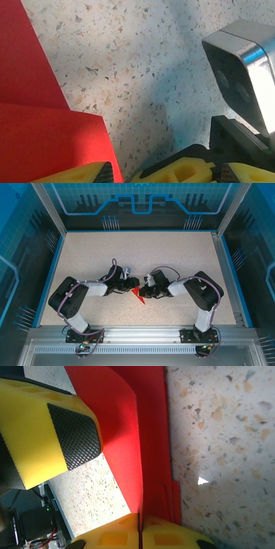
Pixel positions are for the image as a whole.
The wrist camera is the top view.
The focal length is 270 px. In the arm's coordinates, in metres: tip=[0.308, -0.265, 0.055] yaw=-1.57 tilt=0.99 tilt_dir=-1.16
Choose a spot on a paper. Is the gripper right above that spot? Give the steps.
Paper: pixel (1, 118)
Where the gripper would land: (82, 145)
Gap right in the picture: about -0.040 m
Gap up in the picture: about 0.025 m
Picture right, in the arm's axes = (cos(yaw), sin(yaw)) = (cos(-1.57), sin(-1.57)) = (0.001, -1.000)
Picture up, in the arm's axes = (-sin(yaw), cos(yaw)) = (1.000, 0.001)
Move = gap right * picture right + gap up * picture up = -0.040 * (0.001, -1.000) + 0.025 * (1.000, 0.001) = (0.025, 0.040) m
Goal = tip + move = (0.308, -0.265) + (0.025, 0.040) = (0.333, -0.225) m
Distance to move = sqrt(0.025^2 + 0.040^2) = 0.047 m
Lined up (within 0.02 m)? 0.047 >= 0.02, so no
